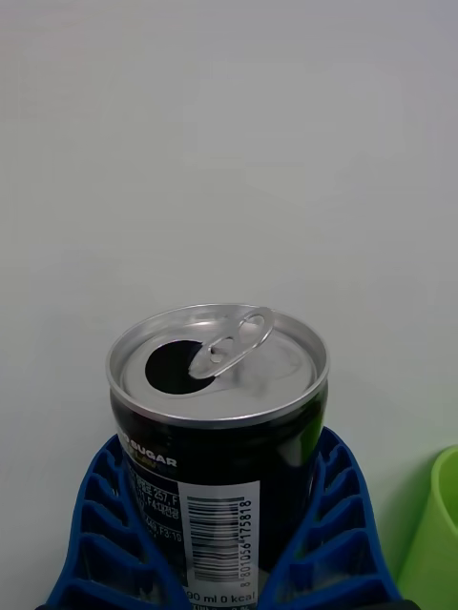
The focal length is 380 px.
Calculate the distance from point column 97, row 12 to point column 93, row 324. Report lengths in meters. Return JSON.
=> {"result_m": 0.127}
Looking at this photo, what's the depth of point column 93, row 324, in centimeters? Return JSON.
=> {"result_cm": 17.8}
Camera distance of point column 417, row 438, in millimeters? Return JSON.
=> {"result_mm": 284}
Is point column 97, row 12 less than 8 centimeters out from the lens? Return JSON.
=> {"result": false}
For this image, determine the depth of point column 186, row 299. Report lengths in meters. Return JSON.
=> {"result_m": 0.187}
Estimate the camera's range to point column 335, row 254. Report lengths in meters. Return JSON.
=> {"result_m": 0.203}
